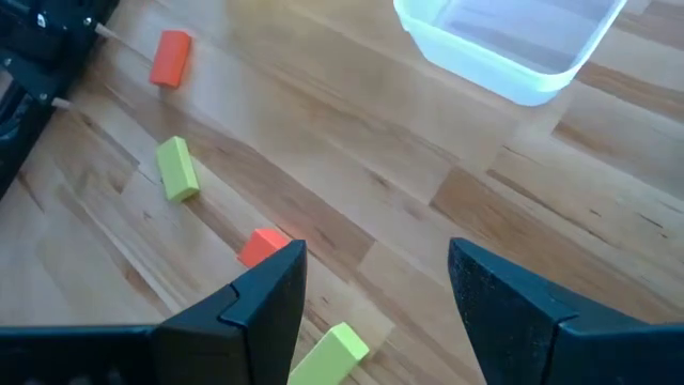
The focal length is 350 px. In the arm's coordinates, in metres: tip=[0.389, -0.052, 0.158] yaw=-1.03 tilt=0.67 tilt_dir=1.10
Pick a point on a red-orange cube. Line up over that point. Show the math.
Red-orange cube: pixel (263, 246)
Going straight down, the gripper lands at: (446, 259)
Offset right in the image ≈ -0.139 m
Offset up in the image ≈ 0.009 m
Image right, in the arm's axes = (cos(yaw), sin(yaw)) = (cos(-1.03), sin(-1.03)) = (0.515, -0.857)
Image up, in the arm's axes = (-sin(yaw), cos(yaw)) = (0.857, 0.515)
Move = offset right × image right + offset up × image up = -0.139 × (0.515, -0.857) + 0.009 × (0.857, 0.515) = (-0.064, 0.124) m
Goal = tip + move = (0.389, -0.052) + (-0.064, 0.124) = (0.325, 0.072) m
Distance to move = √((-0.064)² + 0.124²) = 0.140 m
Lined up to begin with (within 0.02 m)? 0.140 ≥ 0.02, so no
